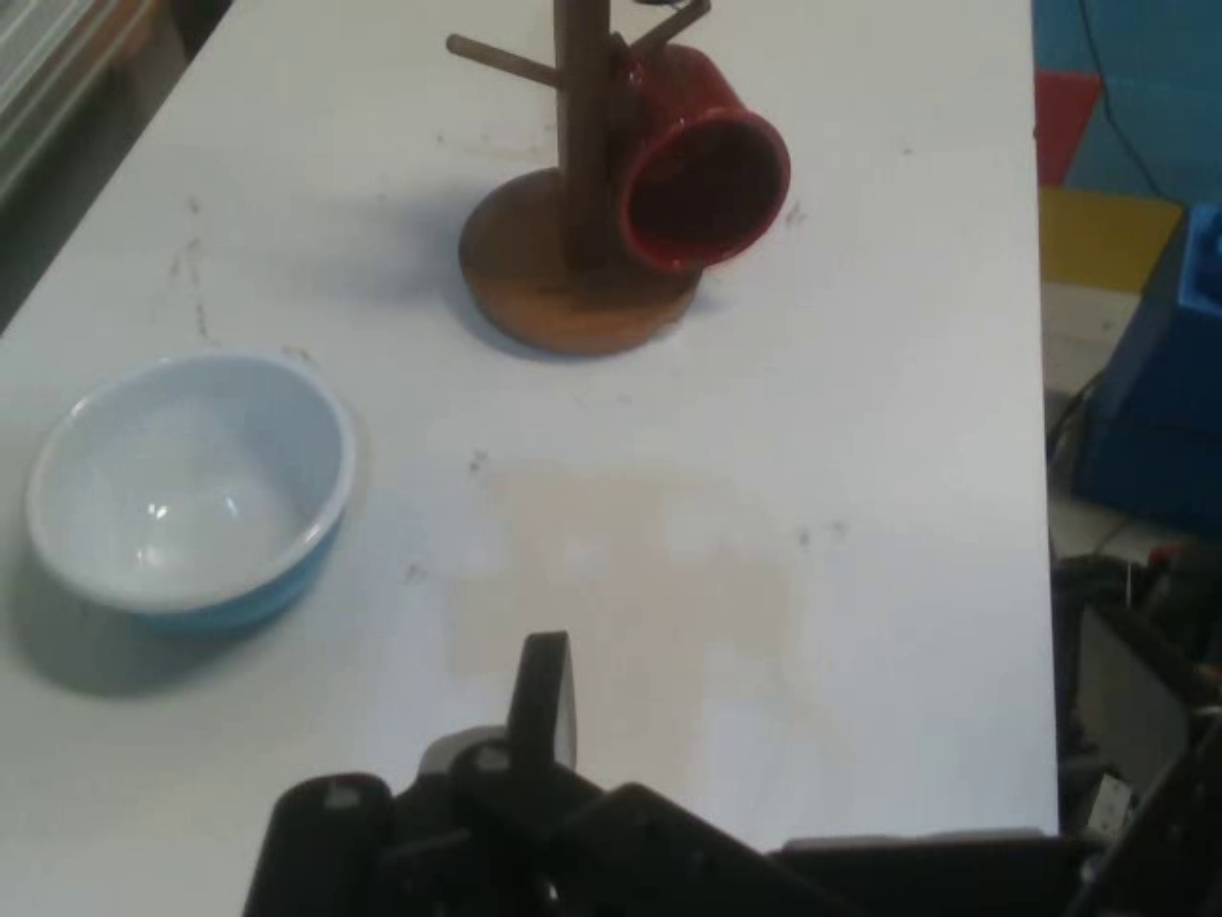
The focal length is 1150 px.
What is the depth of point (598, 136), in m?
0.609
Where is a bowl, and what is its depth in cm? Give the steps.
Location: (191, 488)
Edges: (55, 431), (333, 537)
Apparent size = sqrt((333 - 55)^2 + (537 - 431)^2) = 298 px
Real size ≈ 14.2 cm
Distance = focal length * real size / apparent size = 1150 * 14.2 / 298 = 54.8 cm
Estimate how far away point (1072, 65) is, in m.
1.256
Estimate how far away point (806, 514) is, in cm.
61.1
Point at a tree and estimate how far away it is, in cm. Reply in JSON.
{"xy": [579, 232], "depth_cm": 66.5}
